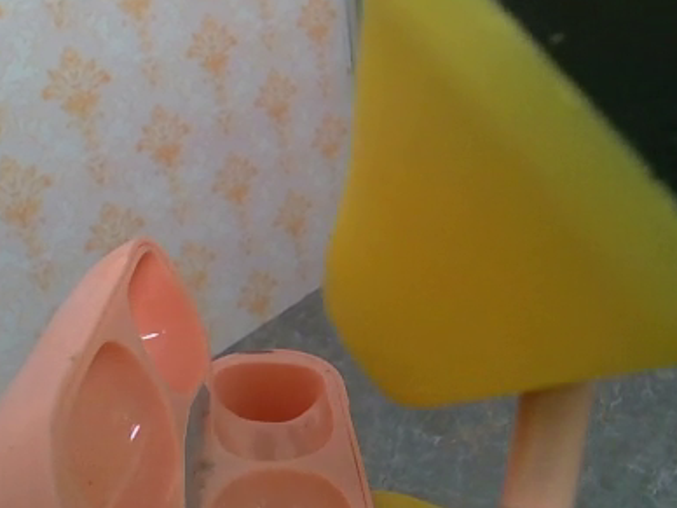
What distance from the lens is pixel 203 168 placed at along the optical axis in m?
0.624

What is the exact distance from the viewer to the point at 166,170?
592mm

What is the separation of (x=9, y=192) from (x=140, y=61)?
153 mm

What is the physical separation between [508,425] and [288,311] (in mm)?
282

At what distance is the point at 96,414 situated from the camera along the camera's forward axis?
6.4cm

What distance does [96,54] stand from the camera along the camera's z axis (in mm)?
519

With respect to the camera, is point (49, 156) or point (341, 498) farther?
point (49, 156)

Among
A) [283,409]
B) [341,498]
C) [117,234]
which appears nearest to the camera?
[341,498]

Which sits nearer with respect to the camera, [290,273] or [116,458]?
[116,458]

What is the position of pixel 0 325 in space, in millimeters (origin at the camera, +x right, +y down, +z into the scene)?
(-254, 54, 493)

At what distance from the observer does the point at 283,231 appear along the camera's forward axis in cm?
72.5

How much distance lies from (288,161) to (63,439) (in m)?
0.668

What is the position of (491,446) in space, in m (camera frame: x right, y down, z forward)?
(0.113, 0.143, 0.520)

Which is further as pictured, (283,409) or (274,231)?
(274,231)

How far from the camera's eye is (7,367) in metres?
0.503

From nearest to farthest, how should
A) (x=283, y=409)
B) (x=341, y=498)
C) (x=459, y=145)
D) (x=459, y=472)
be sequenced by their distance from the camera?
(x=459, y=145) → (x=341, y=498) → (x=283, y=409) → (x=459, y=472)

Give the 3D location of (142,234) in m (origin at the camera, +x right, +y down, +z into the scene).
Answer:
(-0.170, -0.017, 0.583)

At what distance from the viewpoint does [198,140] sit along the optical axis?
61.3cm

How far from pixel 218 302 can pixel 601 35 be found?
64.5cm

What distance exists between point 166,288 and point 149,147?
19.90 inches

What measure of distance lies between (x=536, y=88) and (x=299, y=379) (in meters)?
0.068

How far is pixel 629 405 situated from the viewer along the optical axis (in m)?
0.550

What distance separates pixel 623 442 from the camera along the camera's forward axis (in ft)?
1.683
